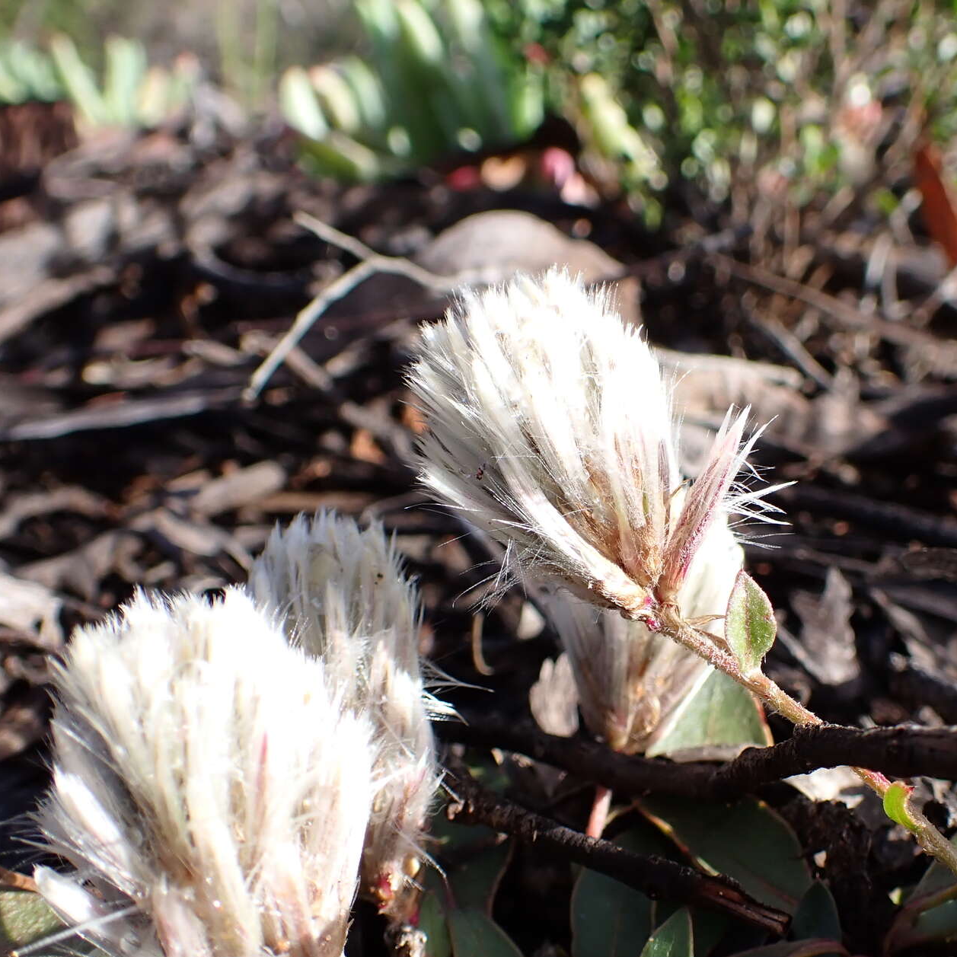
Q1. How do the charred twig at (608, 856) and the hairy flower spike at (212, 824) compare, which is closer to the camera? Use a full sentence.
A1. The charred twig at (608, 856) and the hairy flower spike at (212, 824) differ in depth, and the closer of them is the hairy flower spike.

Q2. Width of the charred twig at (608, 856) please. Use a full sentence.
A2. The width across the charred twig at (608, 856) works out to 0.2 cm.

